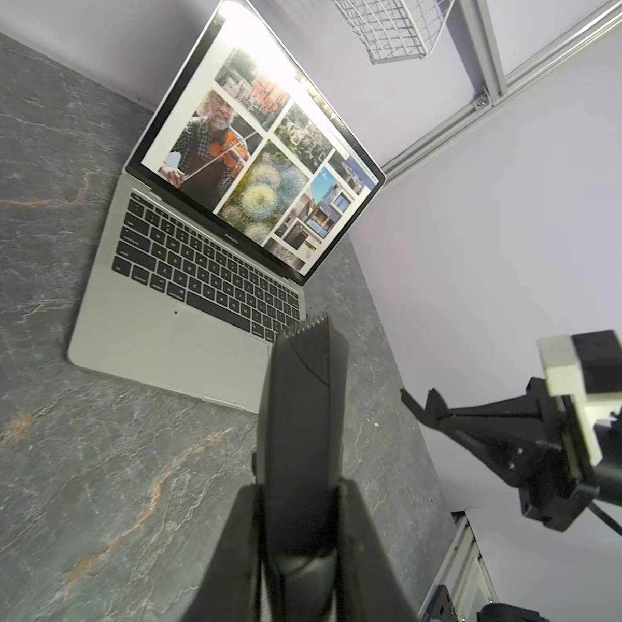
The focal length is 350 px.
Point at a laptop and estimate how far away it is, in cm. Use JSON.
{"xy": [248, 180], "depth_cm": 44.5}
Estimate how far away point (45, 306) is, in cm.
28.2
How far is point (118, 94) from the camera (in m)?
0.44
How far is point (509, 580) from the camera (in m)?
0.70
